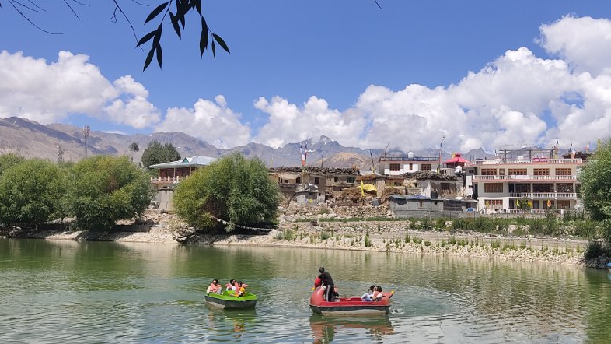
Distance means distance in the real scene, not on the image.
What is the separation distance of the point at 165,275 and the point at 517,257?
30397 millimetres

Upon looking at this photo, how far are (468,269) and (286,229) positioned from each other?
32812 mm

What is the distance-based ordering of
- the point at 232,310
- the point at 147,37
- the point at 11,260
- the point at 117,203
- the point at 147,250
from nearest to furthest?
the point at 147,37 < the point at 232,310 < the point at 11,260 < the point at 147,250 < the point at 117,203

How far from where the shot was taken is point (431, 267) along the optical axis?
145 ft

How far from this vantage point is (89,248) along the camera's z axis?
63174 millimetres

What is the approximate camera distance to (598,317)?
78.1 ft

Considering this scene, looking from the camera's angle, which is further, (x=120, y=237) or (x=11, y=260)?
(x=120, y=237)

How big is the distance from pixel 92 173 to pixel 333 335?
6599cm

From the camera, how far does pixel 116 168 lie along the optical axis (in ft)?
263

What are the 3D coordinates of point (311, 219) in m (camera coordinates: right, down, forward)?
(0.84, 6.63, 79.51)

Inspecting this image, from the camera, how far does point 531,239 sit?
2061 inches

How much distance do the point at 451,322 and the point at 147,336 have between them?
11.6m

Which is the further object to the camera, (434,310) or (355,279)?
(355,279)

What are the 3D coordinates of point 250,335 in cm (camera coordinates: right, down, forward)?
(-192, 573, 1994)

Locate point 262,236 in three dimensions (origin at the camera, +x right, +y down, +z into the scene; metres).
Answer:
(-5.40, 8.07, 71.11)

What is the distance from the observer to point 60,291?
98.0 feet

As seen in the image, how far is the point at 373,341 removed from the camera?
19.2 m

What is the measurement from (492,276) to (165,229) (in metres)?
51.5

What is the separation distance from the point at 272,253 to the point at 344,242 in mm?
9838

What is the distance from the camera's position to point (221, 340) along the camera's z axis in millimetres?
19037

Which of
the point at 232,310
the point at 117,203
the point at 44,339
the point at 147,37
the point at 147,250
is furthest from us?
the point at 117,203

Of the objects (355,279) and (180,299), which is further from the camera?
(355,279)

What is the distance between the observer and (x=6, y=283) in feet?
107
